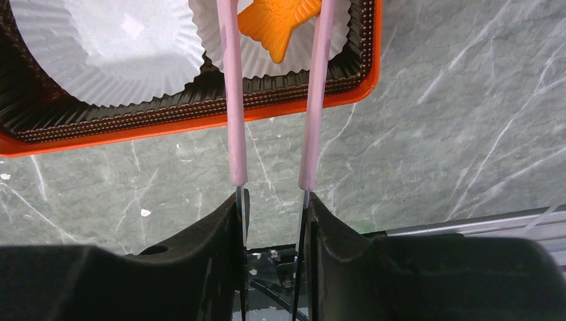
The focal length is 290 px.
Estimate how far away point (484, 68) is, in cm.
19.1
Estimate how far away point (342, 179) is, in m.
0.246
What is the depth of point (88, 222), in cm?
26.5
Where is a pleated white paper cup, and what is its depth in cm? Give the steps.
Pixel: (117, 49)
Edges: (31, 53), (203, 53)
Span in pixels = 203 − 31 = 172 px
Physical span ≈ 9.0 cm
Distance from the camera = focal length × physical span / span in pixels = 290 × 9.0 / 172 = 15.2 cm
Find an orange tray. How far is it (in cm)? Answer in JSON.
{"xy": [50, 123], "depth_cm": 15.4}
